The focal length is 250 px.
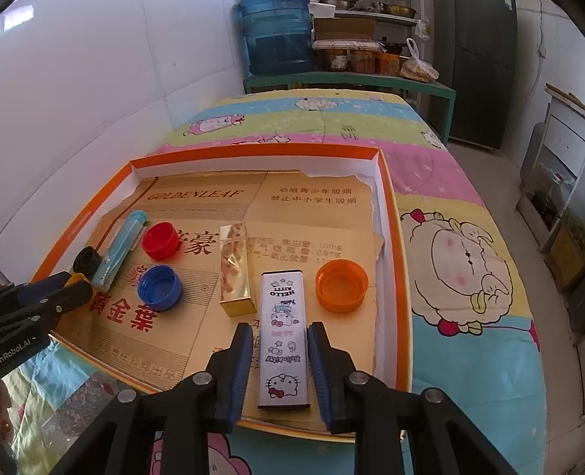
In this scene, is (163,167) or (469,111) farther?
(469,111)

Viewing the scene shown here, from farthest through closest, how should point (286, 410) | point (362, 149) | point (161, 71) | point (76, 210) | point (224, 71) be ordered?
point (224, 71) > point (161, 71) > point (76, 210) > point (362, 149) > point (286, 410)

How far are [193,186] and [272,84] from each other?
0.782 m

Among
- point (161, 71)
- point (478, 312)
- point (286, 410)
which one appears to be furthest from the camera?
point (161, 71)

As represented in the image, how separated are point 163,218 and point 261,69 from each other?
35.28 inches

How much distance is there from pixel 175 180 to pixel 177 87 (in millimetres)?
360

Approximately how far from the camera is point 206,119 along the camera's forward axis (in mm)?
471

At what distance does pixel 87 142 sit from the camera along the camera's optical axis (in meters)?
0.264

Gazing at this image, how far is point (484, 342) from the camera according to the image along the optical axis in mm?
114

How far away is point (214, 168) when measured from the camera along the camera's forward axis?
26.4 cm

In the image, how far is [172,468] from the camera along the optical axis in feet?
0.113

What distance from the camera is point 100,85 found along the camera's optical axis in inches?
10.14

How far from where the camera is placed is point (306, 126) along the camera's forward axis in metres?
0.362

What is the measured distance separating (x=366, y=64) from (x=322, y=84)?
7.73 inches

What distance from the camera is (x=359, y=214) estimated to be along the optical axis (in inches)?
7.68

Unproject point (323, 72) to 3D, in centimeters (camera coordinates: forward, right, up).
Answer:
(81.2, 12.5, 63.6)

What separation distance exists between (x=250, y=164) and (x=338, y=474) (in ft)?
0.872

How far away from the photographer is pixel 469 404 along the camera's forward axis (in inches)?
3.54

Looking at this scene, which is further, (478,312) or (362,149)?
(362,149)

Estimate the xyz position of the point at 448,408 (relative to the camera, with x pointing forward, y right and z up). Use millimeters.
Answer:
(53, 49, -50)

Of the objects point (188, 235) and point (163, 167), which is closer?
point (188, 235)

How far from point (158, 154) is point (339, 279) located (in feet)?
0.837

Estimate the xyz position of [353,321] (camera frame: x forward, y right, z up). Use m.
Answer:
(0.135, 0.035, -0.047)
